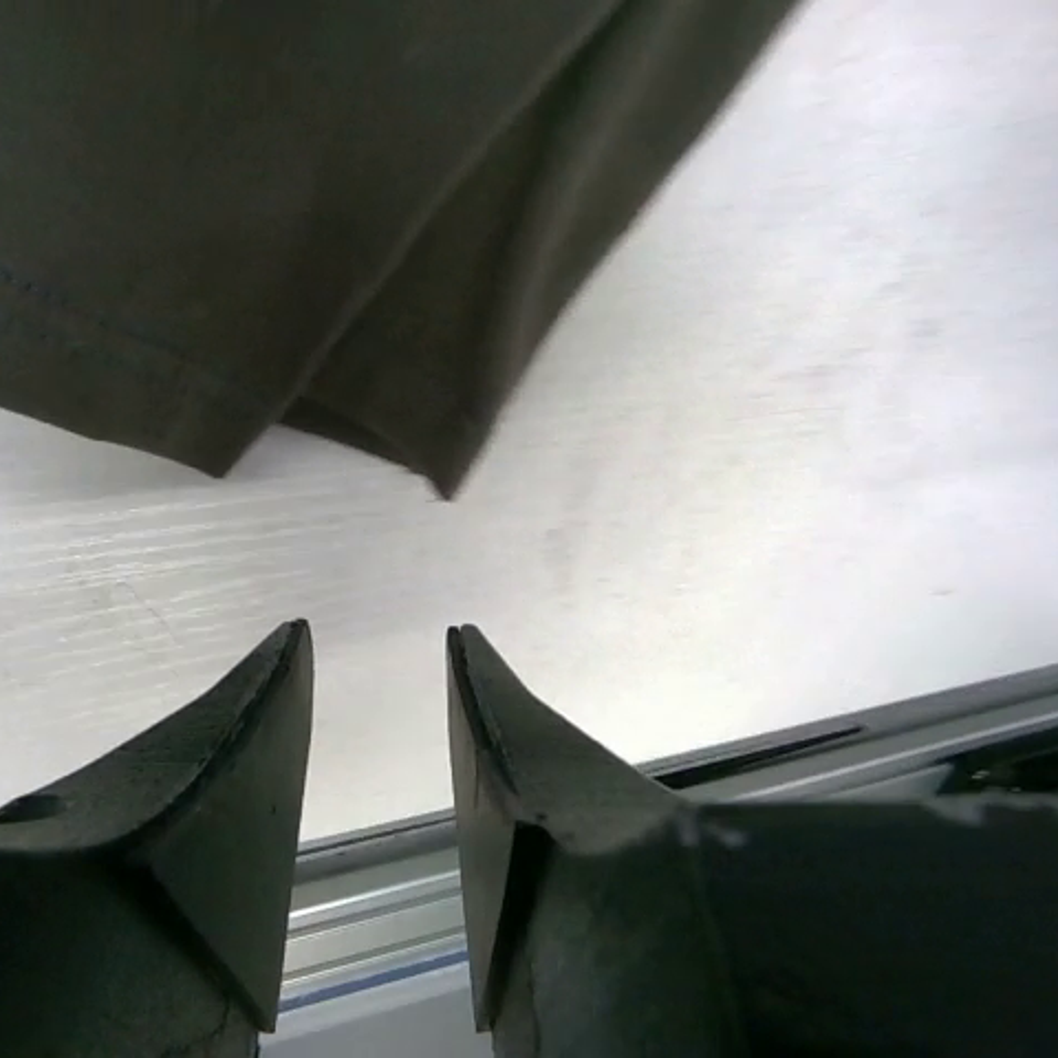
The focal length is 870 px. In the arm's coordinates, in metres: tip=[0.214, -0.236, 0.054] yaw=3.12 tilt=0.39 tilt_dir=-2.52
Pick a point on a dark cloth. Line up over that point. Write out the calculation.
Dark cloth: pixel (159, 225)
Spot straight below the gripper: (324, 495)
Offset right in the image ~ -0.024 m
Offset up in the image ~ 0.064 m
Image right, in the arm's axes = (cos(yaw), sin(yaw)) = (cos(3.12), sin(3.12)) = (-1.000, 0.022)
Image up, in the arm's axes = (-sin(yaw), cos(yaw)) = (-0.022, -1.000)
Move = offset right * image right + offset up * image up = -0.024 * (-1.000, 0.022) + 0.064 * (-0.022, -1.000) = (0.023, -0.065) m
Goal = tip + move = (0.214, -0.236) + (0.023, -0.065) = (0.237, -0.301) m
Length of the move = sqrt(0.023**2 + (-0.065)**2) = 0.069 m
Lined up to begin with (within 0.02 m)? 0.069 >= 0.02, so no
